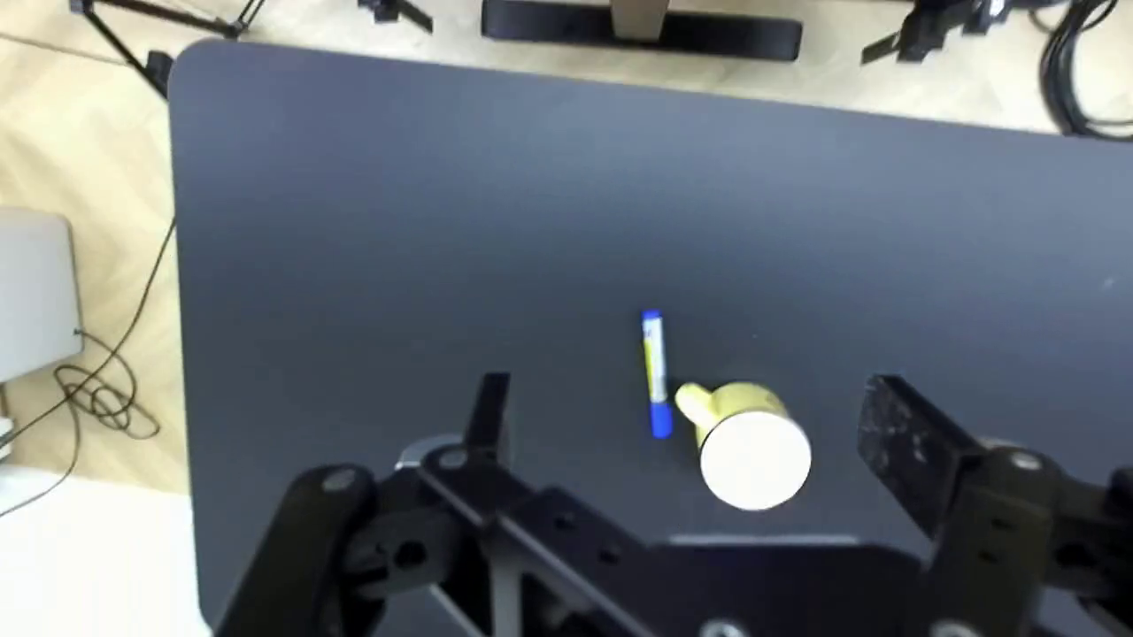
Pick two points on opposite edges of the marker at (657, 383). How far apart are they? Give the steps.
Actual size ≈ 12.8 cm
Edges: (651, 311), (662, 438)
Size in the image = √((662 − 651)² + (438 − 311)²) = 127 px
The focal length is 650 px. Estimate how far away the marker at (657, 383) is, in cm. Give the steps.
Depth = focal length × actual size ÷ size in the image = 650 × 12.8 ÷ 127 = 65.5 cm
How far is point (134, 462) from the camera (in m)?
1.54
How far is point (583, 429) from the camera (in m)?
0.66
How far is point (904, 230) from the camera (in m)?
0.58
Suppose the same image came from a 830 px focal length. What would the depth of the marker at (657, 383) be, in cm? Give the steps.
Depth = focal length × actual size ÷ size in the image = 830 × 12.8 ÷ 127 = 83.7 cm
